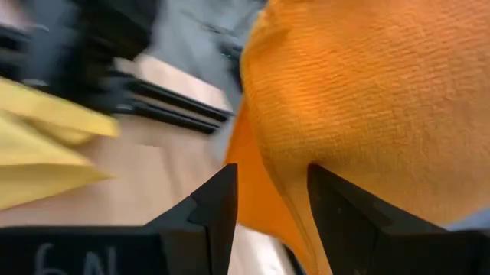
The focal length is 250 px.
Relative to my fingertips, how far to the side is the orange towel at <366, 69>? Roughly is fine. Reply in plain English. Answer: The side offset from the fingertips to the orange towel at <366, 69> works out to 4 centimeters to the right.
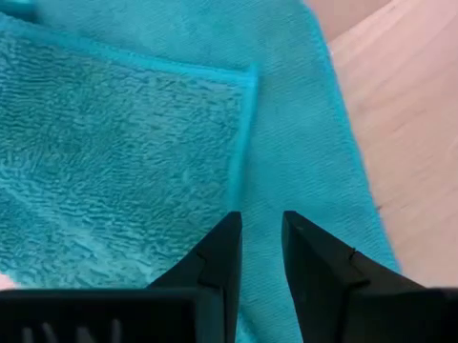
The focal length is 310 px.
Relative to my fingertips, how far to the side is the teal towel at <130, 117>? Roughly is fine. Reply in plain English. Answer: The side offset from the fingertips to the teal towel at <130, 117> works out to 5 centimeters to the left.
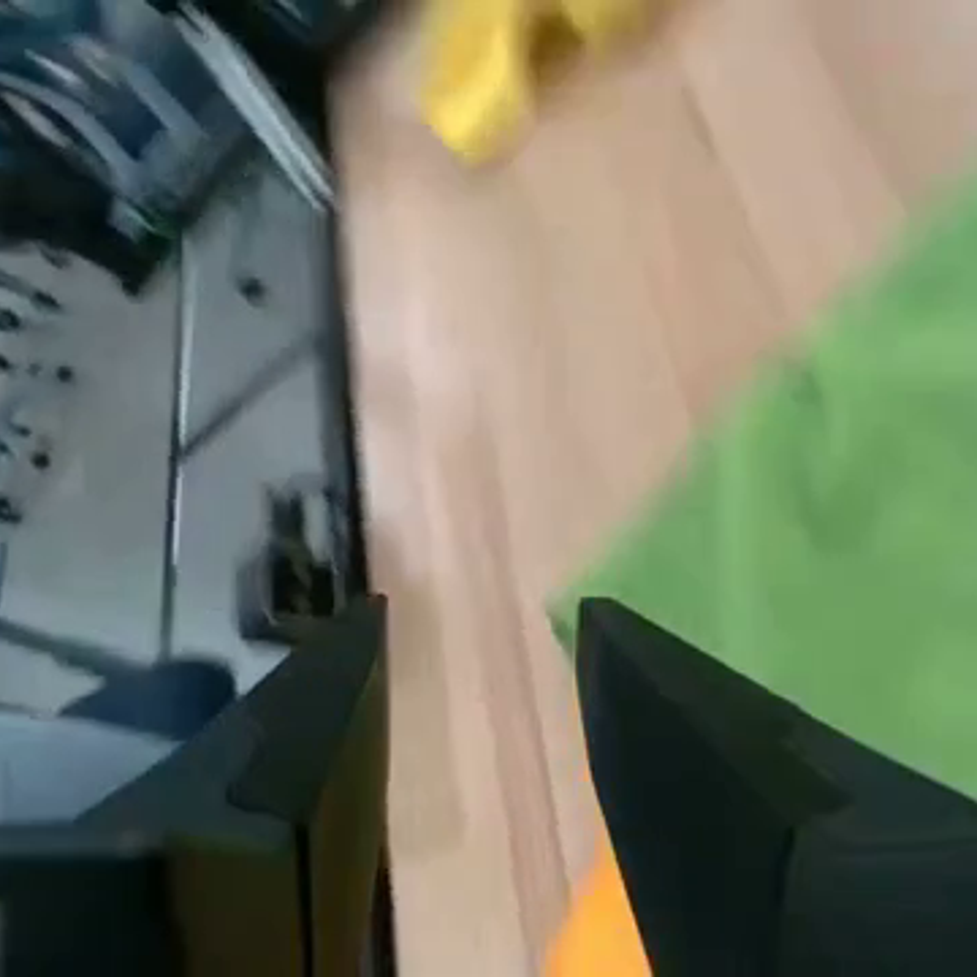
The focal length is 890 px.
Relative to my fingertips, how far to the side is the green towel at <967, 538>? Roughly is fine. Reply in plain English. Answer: The side offset from the fingertips to the green towel at <967, 538> works out to 14 centimeters to the right.
